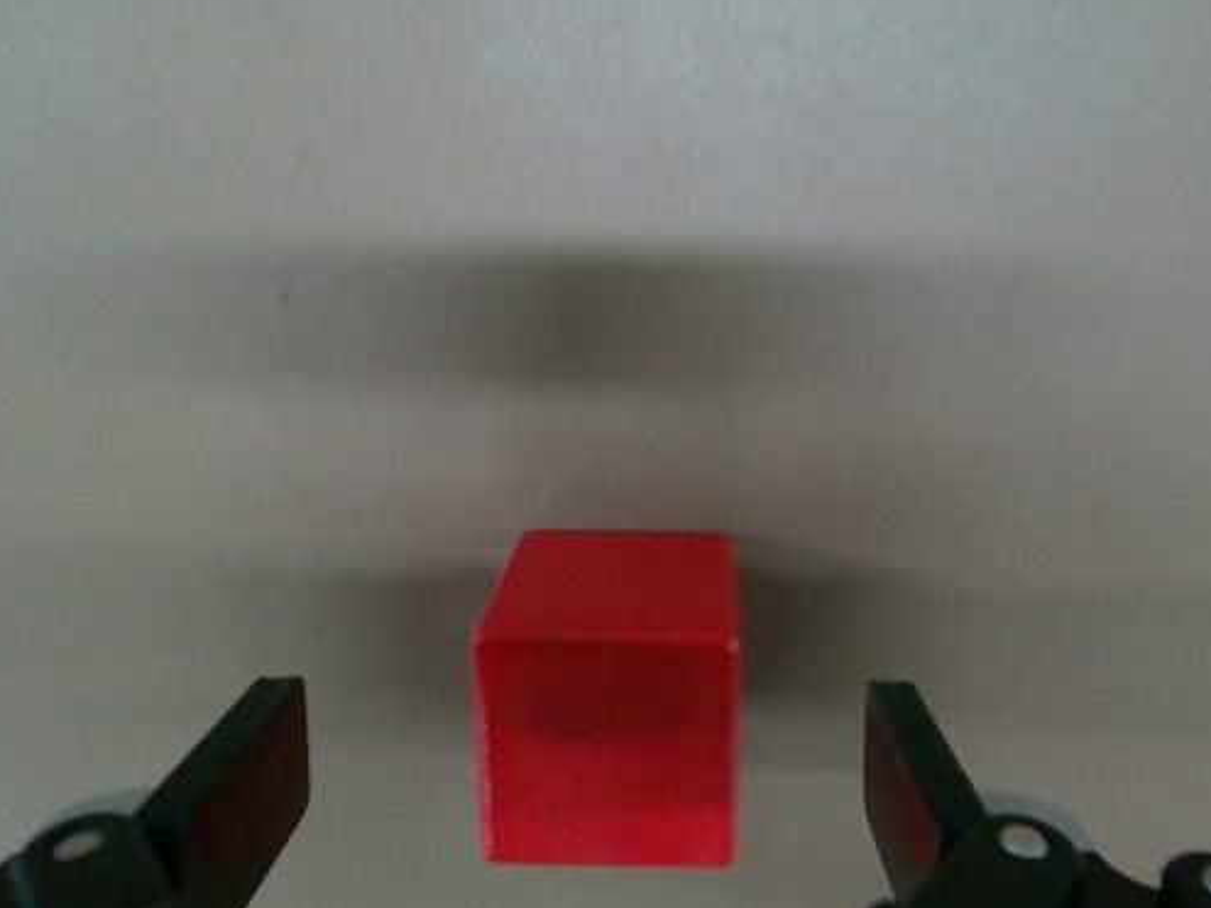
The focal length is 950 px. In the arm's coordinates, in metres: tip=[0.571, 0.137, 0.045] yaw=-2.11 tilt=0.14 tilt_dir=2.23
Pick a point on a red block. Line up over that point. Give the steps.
Red block: at (605, 696)
Going straight down, the gripper lands at: (593, 680)
Gap right in the picture ≈ 0.002 m
Gap up in the picture ≈ -0.003 m
Picture right, in the arm's axes = (cos(yaw), sin(yaw)) = (cos(-2.11), sin(-2.11)) = (-0.513, -0.858)
Picture up, in the arm's axes = (-sin(yaw), cos(yaw)) = (0.858, -0.513)
Move = gap right × picture right + gap up × picture up = 0.002 × (-0.513, -0.858) + (-0.003) × (0.858, -0.513) = (-0.004, 0.000) m
Goal = tip + move = (0.571, 0.137) + (-0.004, 0.000) = (0.567, 0.137) m
Distance to move = √((-0.004)² + 0.000²) = 0.004 m
Lined up to begin with (within 0.02 m)? 0.004 < 0.02, so yes
